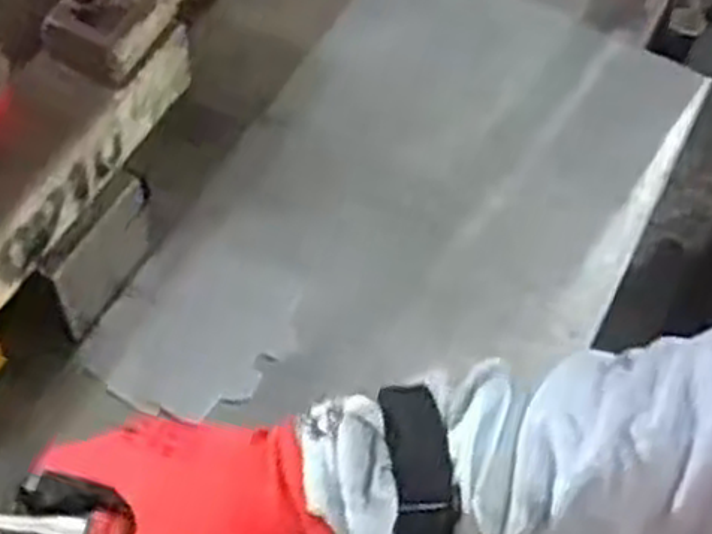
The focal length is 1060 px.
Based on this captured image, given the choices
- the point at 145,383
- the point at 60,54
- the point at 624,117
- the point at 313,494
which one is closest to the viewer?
the point at 313,494

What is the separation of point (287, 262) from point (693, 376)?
0.306 metres

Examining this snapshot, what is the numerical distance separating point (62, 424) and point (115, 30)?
0.733ft

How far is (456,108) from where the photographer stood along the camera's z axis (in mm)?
738

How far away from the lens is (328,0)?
78.1 cm

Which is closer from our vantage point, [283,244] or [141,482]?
[141,482]

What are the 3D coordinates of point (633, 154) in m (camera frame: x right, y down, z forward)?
(0.192, -0.078, 0.725)

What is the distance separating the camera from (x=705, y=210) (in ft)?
6.644

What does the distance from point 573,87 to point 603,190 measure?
85 millimetres

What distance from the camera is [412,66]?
744 millimetres

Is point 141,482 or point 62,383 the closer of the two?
point 141,482

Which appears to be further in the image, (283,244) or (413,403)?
(283,244)

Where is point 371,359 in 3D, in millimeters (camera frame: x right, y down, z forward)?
(10, 55, 635)

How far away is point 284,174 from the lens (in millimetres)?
704

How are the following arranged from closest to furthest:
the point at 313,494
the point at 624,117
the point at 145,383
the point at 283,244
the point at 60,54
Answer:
the point at 313,494 → the point at 60,54 → the point at 145,383 → the point at 283,244 → the point at 624,117

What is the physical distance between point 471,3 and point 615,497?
471mm

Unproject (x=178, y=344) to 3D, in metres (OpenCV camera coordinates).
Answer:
(-0.102, 0.044, 0.618)

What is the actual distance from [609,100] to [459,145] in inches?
4.58

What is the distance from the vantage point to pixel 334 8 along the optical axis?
78.3cm

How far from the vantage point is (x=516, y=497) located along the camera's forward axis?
0.405 meters

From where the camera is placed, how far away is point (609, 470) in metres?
0.398

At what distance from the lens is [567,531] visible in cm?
41.3

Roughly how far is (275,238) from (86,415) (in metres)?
0.155
